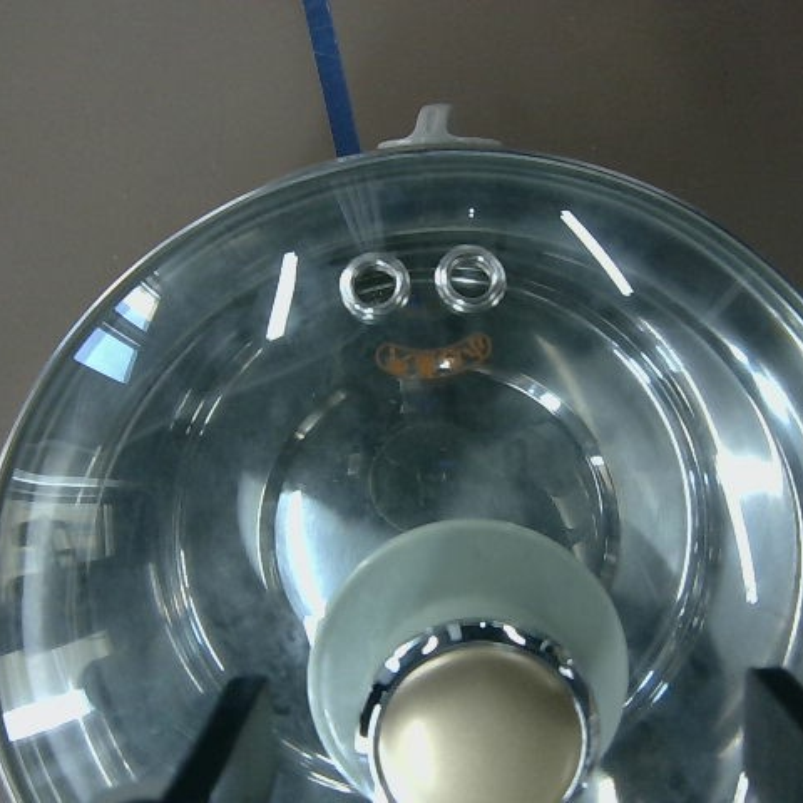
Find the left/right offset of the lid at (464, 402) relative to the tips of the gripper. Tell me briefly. 0.2 inches to the left, more or less.
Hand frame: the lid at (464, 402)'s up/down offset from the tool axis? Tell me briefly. 1.9 inches up relative to the gripper axis.
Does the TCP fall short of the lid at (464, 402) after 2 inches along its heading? Yes
